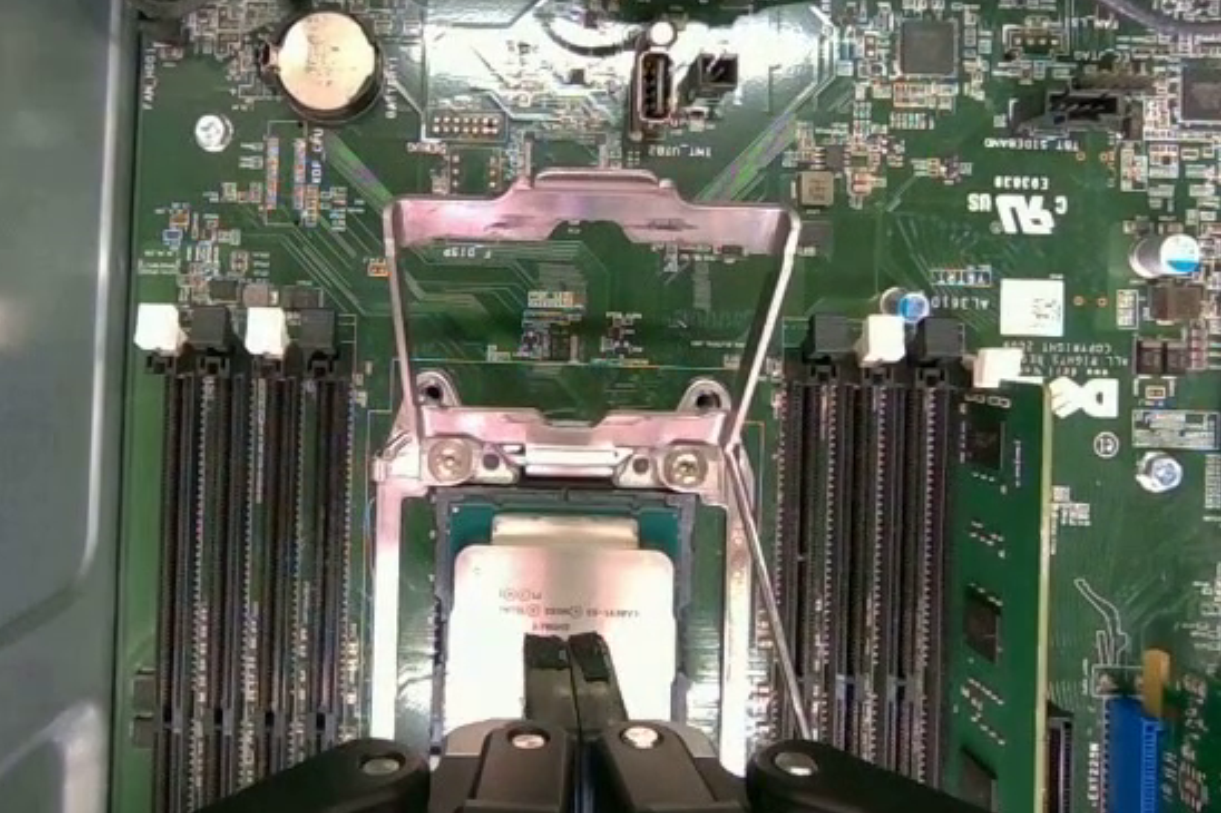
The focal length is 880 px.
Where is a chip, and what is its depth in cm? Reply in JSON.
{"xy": [925, 38], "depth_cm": 17.9}
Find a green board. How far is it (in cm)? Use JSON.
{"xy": [881, 112], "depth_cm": 18.0}
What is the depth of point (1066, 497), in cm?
17.8
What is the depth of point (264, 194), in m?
0.181
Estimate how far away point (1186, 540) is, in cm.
17.7
